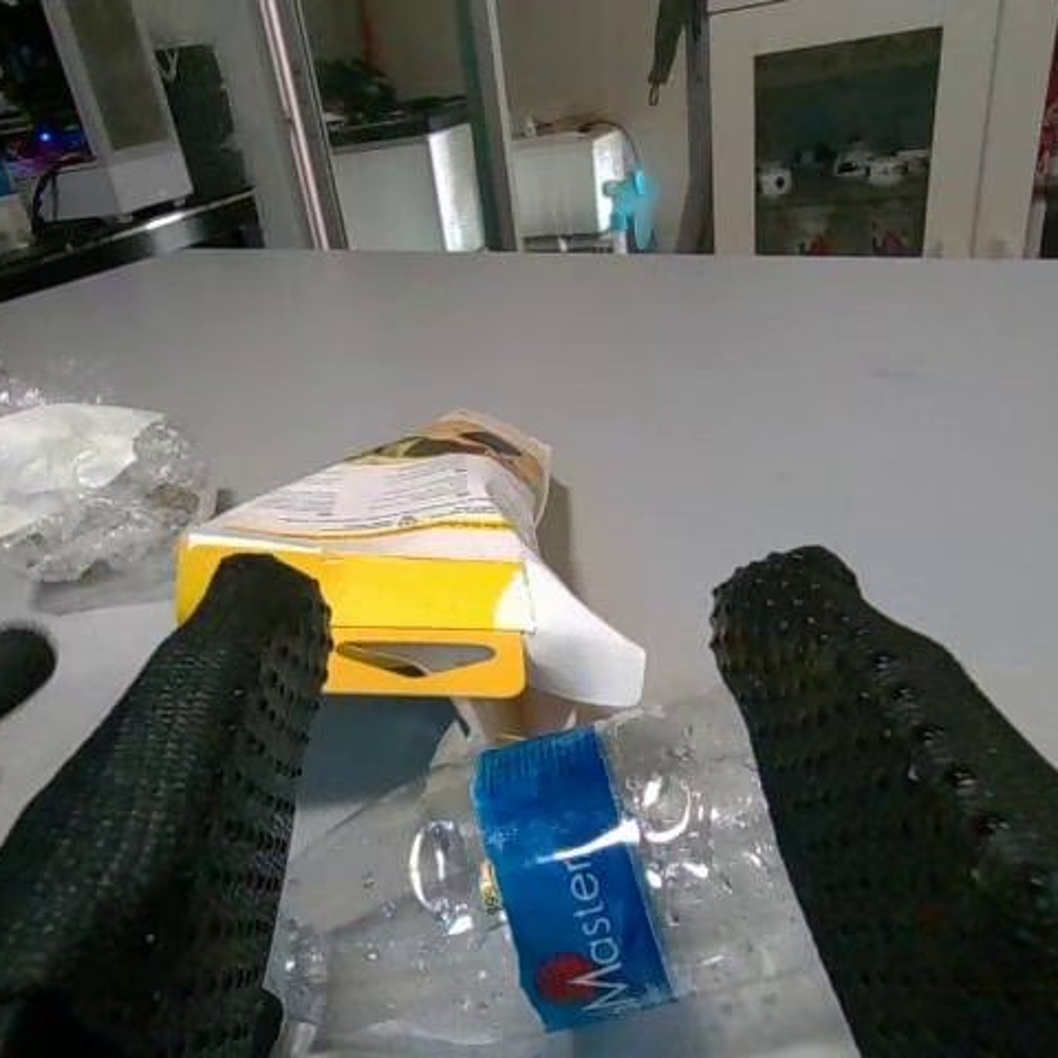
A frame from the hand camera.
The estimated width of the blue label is 2 centimeters.
